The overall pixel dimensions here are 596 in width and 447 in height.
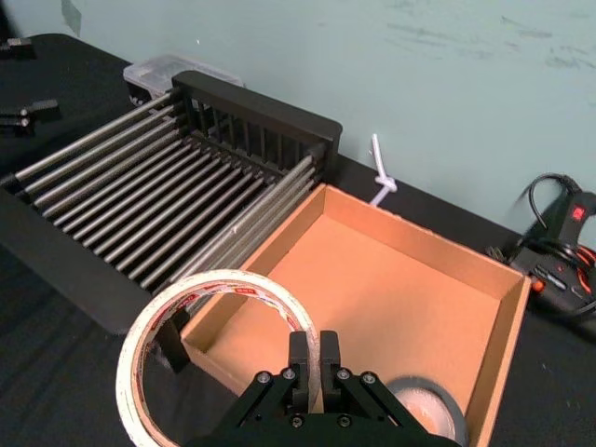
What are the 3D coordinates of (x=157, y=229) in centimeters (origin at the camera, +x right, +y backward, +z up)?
(-14.3, -36.8, -0.1)

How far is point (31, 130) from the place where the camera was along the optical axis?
0.314 meters

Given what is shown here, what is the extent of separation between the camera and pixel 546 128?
1.063 feet

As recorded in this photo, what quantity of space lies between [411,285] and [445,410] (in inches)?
4.69

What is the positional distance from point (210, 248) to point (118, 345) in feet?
0.387

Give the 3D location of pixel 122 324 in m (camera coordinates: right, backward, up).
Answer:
(-0.102, -0.208, -0.055)

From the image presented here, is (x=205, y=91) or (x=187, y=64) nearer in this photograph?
(x=205, y=91)

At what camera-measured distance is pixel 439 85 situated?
35.5 centimetres

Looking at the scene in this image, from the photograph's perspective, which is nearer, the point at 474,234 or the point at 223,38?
the point at 474,234

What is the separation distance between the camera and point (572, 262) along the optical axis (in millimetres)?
304

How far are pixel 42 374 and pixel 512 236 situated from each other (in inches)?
17.46

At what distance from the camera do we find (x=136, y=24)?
582mm

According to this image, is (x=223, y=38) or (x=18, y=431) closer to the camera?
(x=18, y=431)

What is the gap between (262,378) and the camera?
149 millimetres

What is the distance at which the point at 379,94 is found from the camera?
15.69 inches

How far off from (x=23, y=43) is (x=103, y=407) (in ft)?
1.106

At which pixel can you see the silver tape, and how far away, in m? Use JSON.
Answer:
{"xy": [424, 403], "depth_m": 0.245}

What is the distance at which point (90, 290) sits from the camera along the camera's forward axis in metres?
0.224

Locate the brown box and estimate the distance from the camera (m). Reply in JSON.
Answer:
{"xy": [391, 290], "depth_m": 0.332}
